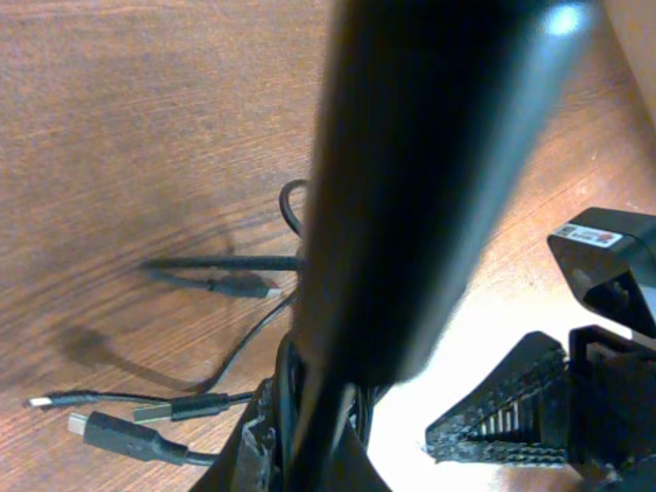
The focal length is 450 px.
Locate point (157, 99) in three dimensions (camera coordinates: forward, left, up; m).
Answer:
(0.250, 0.098, 0.085)

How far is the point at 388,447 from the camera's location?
293 millimetres

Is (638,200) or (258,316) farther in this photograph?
(638,200)

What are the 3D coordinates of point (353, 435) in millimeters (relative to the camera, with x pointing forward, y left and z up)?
(71, -4, -30)

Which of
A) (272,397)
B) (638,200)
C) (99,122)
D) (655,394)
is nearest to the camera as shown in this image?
(272,397)

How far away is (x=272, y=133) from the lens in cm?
29.3

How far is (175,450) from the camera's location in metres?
0.205

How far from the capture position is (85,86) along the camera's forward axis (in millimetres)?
227

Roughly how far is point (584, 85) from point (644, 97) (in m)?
0.222

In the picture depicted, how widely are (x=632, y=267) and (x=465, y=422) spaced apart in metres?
0.098

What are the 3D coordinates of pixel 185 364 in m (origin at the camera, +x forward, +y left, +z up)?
(0.227, 0.075, -0.062)

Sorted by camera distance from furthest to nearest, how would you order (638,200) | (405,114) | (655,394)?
(638,200) → (655,394) → (405,114)

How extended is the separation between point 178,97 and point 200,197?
2.44 inches

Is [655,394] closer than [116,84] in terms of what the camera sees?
Yes

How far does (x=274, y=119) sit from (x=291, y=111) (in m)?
0.017

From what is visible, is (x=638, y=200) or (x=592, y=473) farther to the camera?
(x=638, y=200)

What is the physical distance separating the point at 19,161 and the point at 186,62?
0.114 metres

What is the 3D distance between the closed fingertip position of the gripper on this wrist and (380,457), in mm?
221

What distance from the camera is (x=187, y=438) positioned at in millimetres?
220

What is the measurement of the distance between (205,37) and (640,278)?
26.5 centimetres

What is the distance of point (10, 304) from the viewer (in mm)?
188

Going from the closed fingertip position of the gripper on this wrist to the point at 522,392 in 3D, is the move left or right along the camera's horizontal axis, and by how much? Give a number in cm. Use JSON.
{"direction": "right", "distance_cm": 9.7}

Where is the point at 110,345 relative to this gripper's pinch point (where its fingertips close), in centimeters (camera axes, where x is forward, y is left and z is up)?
(11.3, 9.9, -1.4)

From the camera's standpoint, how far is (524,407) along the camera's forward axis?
212mm

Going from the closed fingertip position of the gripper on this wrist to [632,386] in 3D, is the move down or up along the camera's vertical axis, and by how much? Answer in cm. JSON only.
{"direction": "down", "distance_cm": 2.2}

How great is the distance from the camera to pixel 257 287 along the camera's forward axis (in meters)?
0.261

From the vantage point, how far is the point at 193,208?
24.9cm
